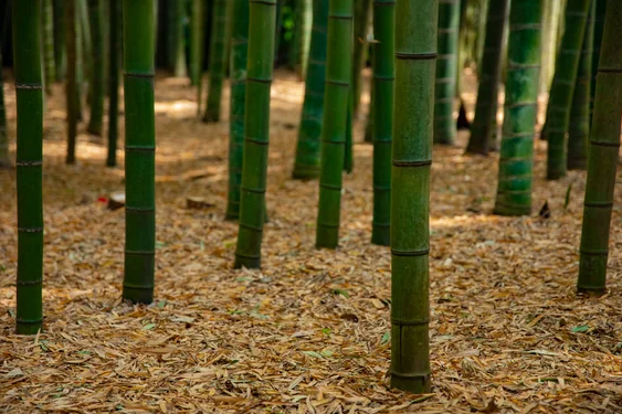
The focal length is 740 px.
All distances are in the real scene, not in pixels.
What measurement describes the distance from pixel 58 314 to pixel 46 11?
251 inches

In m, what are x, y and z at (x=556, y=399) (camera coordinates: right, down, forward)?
(0.75, 0.59, 2.25)

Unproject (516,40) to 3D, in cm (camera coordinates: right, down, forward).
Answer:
(124, -101, 446)

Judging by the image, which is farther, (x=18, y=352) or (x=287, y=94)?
(x=287, y=94)

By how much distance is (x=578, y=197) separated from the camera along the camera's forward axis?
5.10 metres

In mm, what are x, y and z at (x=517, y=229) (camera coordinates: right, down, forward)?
(1235, 132, 4410)

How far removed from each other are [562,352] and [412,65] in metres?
1.20

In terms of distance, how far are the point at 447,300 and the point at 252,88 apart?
53.7 inches

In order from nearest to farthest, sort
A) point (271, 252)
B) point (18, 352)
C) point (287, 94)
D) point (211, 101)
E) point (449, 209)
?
point (18, 352), point (271, 252), point (449, 209), point (211, 101), point (287, 94)

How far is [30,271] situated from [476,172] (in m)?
4.16

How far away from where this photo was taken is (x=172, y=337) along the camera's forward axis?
9.62 ft

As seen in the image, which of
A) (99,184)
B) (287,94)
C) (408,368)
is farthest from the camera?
(287,94)

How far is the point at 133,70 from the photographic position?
301 centimetres

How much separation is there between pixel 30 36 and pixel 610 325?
243cm

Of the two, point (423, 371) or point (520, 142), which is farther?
point (520, 142)

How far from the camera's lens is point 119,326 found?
3029mm

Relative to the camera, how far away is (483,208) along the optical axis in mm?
5055

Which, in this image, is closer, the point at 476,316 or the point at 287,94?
the point at 476,316

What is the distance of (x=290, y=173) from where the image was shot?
6456 millimetres

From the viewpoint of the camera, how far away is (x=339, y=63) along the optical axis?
12.6 ft

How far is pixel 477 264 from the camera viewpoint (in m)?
3.81

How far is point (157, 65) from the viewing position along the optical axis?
13.5 meters

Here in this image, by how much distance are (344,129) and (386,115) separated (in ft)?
0.81
